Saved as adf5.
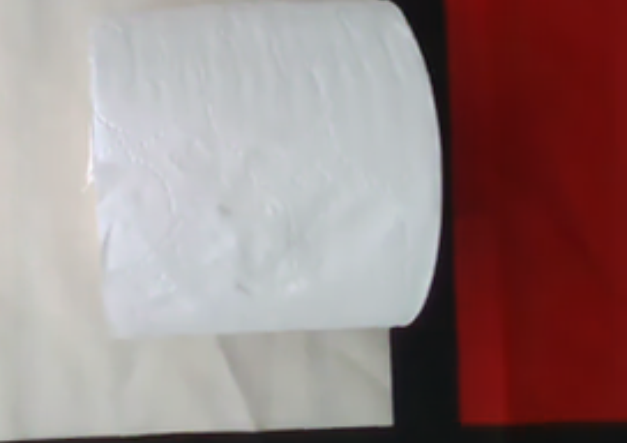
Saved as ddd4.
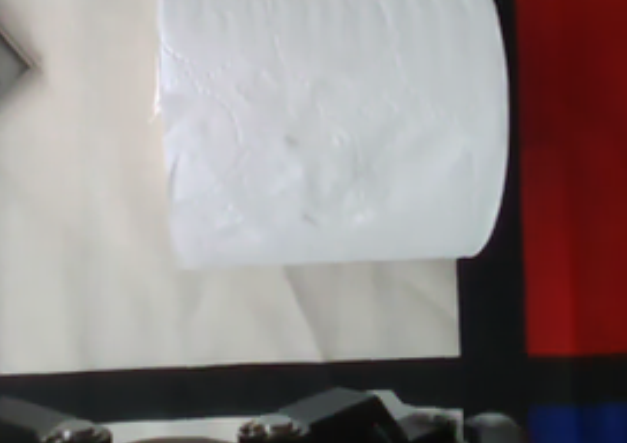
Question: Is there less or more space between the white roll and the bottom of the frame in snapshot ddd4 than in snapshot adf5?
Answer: More

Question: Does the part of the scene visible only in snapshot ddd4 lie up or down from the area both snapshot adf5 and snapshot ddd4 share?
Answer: Down

